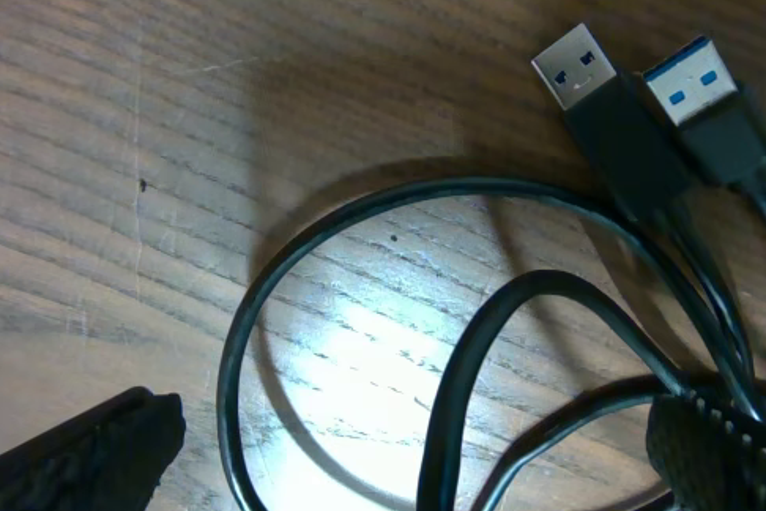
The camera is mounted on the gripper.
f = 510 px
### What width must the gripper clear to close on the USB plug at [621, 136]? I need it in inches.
Probably around 0.6in.

